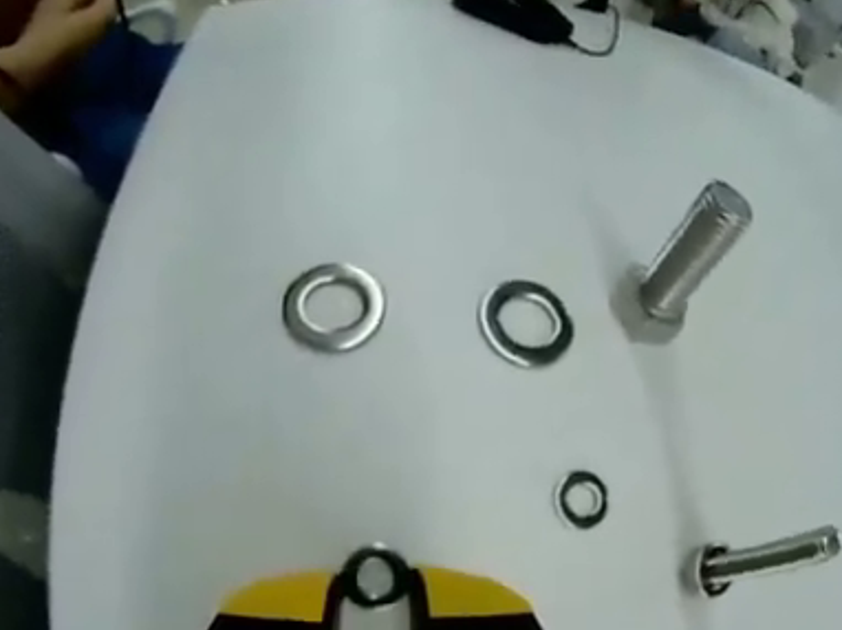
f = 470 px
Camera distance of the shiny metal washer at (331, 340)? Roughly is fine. ~6 in
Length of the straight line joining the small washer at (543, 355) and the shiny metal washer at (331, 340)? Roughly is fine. ~3 in
